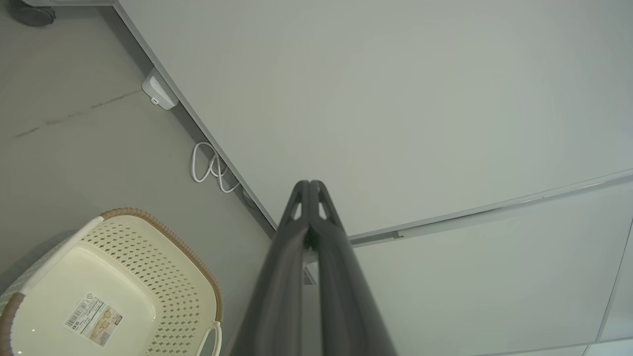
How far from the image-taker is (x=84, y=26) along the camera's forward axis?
0.520m

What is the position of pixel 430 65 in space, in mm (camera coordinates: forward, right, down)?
(560, 267, -246)

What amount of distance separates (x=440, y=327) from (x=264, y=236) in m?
1.015

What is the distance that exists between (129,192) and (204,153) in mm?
281

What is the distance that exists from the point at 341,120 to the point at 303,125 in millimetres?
106

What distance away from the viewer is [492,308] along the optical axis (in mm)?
1055

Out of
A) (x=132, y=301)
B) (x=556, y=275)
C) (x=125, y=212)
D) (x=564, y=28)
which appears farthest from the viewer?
(x=556, y=275)

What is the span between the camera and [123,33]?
2.026ft

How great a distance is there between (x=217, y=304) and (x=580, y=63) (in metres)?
0.958

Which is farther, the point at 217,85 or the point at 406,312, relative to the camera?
the point at 406,312

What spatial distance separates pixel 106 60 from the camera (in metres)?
0.553

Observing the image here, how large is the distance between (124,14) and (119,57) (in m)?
0.103

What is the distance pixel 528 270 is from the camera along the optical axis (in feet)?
2.958

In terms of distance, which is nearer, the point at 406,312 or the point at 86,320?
the point at 86,320

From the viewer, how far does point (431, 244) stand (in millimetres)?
886

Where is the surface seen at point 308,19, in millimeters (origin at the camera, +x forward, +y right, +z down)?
(528, -17, -334)

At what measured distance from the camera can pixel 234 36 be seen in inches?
22.02

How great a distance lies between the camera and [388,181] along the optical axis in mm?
753

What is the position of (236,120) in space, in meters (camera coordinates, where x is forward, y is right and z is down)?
(0.680, -0.226, -0.139)

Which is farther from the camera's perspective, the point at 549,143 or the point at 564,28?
the point at 549,143

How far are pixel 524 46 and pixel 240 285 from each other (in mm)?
980

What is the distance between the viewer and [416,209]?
80.9 centimetres

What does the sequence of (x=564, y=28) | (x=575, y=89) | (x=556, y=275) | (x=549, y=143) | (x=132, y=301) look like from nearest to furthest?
(x=132, y=301)
(x=564, y=28)
(x=575, y=89)
(x=549, y=143)
(x=556, y=275)
